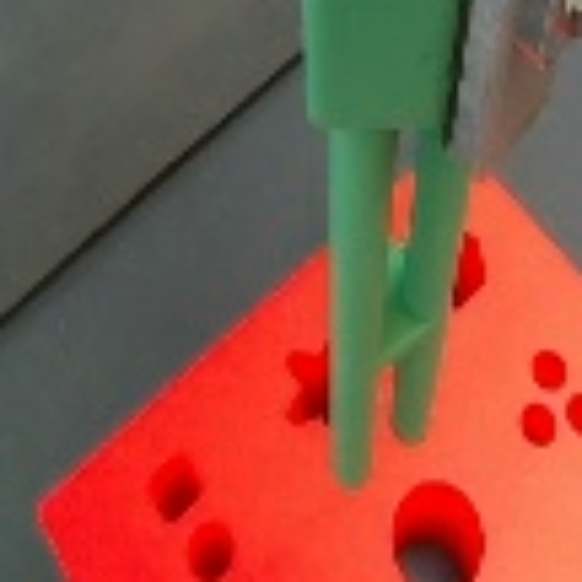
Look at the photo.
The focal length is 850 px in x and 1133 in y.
Let me know the depth of the spot at pixel (158,358). A rough figure will do.
43 cm
Let me know the depth of the spot at pixel (132,164). A rough figure will do.
46 cm
Let me know the depth of the spot at pixel (412,61). A rough figure will do.
12 cm
Let me know the depth of the spot at pixel (250,234). A rough figure will do.
45 cm
Let me know the depth of the spot at pixel (439,35). A rough figure will do.
12 cm
Let me know the depth of the spot at pixel (180,439). A rough figure will do.
35 cm
